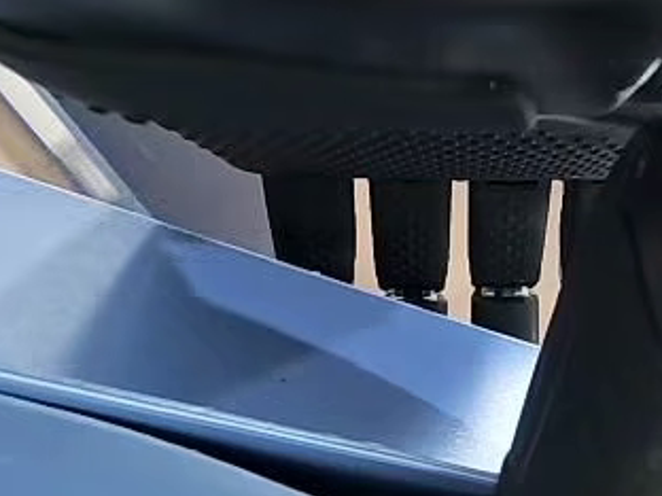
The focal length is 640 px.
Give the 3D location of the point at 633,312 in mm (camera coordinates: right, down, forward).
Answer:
(29, 6, 57)

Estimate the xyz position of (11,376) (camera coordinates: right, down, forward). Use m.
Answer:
(-0.043, 0.018, 0.101)

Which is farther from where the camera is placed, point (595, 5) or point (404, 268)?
point (404, 268)

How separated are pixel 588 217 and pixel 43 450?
0.285 ft

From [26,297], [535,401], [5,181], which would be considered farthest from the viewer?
[5,181]

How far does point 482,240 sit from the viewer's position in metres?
0.147

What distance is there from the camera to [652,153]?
5.9cm

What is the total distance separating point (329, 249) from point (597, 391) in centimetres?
10.1

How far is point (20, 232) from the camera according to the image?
124mm

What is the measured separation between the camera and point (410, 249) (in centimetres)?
15.3

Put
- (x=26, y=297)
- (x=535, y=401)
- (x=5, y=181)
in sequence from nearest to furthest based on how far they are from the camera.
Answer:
(x=535, y=401), (x=26, y=297), (x=5, y=181)

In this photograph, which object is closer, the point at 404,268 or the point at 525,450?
the point at 525,450

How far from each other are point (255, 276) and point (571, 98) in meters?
0.075

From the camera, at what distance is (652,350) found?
0.056 metres

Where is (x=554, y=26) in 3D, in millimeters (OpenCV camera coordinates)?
(18, -18, 52)

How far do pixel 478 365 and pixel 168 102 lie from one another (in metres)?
0.075

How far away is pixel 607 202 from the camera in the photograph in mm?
62

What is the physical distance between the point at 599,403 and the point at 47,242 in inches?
3.78

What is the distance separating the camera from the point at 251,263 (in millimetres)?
125

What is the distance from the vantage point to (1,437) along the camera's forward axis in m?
0.107

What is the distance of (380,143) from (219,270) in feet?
0.121

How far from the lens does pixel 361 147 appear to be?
11.2 cm

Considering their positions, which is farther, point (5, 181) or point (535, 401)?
point (5, 181)
